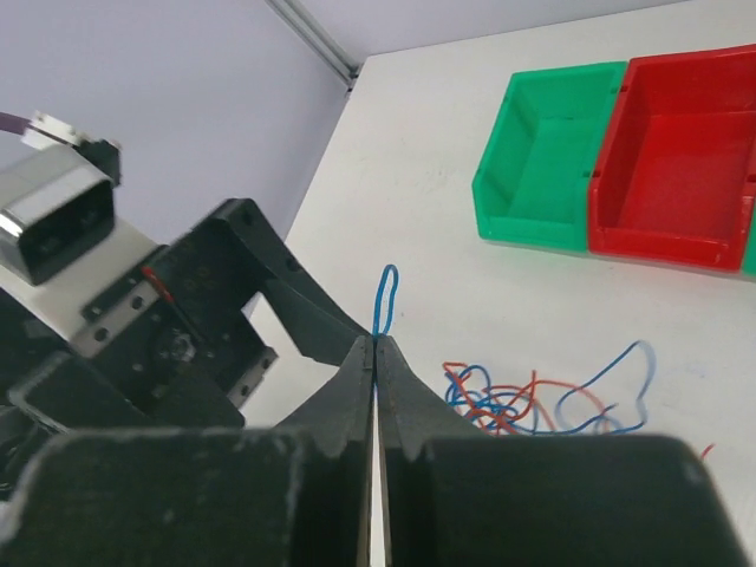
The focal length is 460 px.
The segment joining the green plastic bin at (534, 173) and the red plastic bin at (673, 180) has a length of 5.7in.
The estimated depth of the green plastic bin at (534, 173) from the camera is 21.3in.
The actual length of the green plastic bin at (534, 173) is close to 7.3in.
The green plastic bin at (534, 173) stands 3.1in high.
